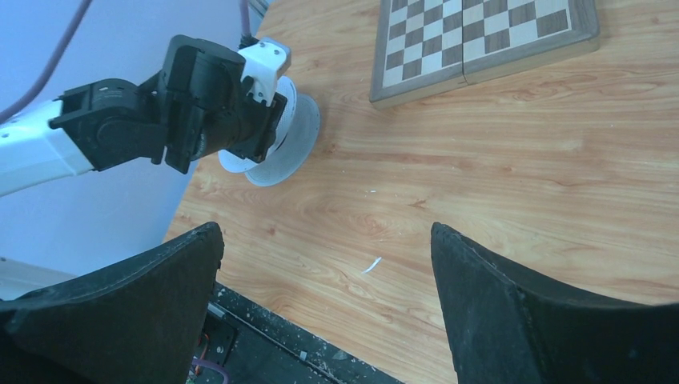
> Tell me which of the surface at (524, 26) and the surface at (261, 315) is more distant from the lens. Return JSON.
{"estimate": "surface at (261, 315)"}
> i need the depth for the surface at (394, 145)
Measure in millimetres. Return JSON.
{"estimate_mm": 499}
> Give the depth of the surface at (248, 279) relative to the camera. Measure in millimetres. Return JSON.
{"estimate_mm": 572}
